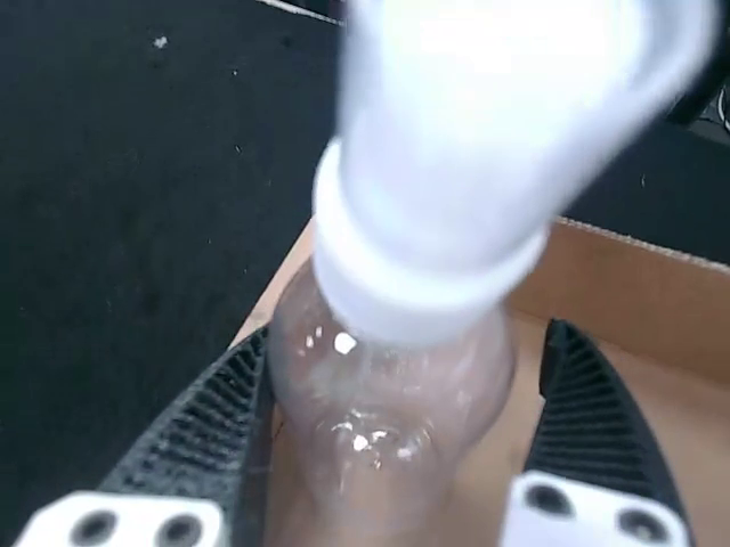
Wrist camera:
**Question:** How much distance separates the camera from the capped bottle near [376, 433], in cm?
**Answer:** 11.1 centimeters.

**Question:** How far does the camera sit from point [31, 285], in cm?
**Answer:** 19.6 centimeters.

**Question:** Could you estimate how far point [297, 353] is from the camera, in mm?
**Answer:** 112 millimeters.

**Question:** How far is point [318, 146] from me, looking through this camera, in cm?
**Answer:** 23.8 centimeters.

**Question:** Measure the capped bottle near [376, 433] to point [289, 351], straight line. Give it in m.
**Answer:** 0.026 meters.

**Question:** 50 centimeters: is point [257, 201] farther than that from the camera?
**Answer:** No.

